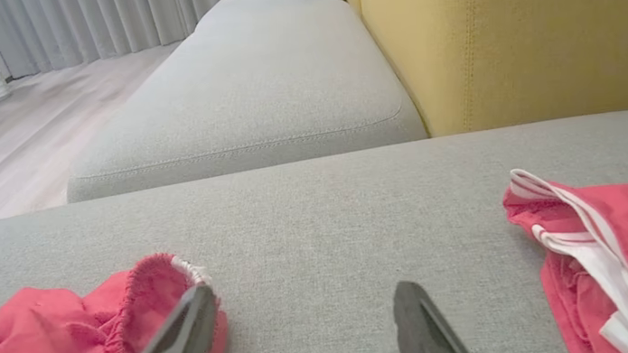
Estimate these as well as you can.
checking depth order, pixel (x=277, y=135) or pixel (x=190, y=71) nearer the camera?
That's pixel (x=277, y=135).
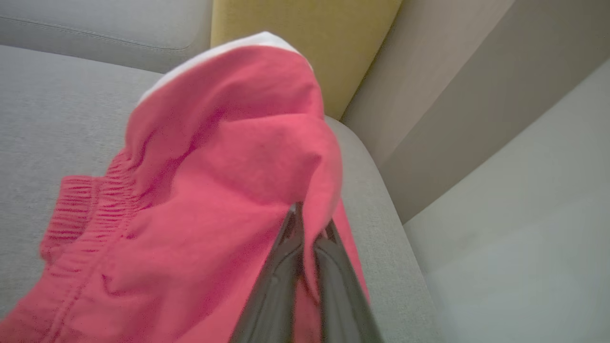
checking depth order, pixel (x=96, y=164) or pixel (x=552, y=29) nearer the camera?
That's pixel (x=96, y=164).
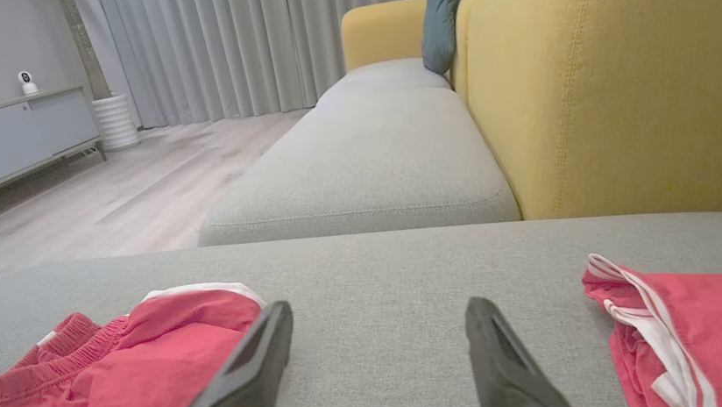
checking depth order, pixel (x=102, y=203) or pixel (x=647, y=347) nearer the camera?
That's pixel (x=647, y=347).
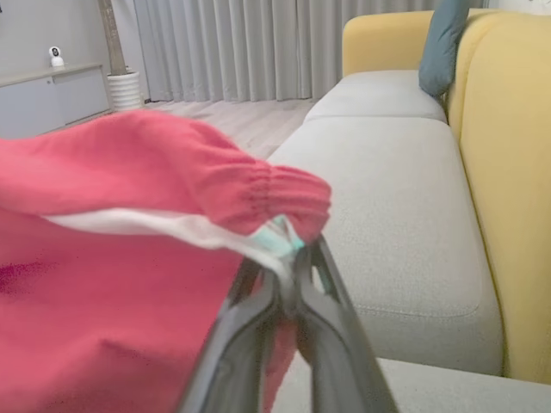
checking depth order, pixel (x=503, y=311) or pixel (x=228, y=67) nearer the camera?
That's pixel (x=503, y=311).
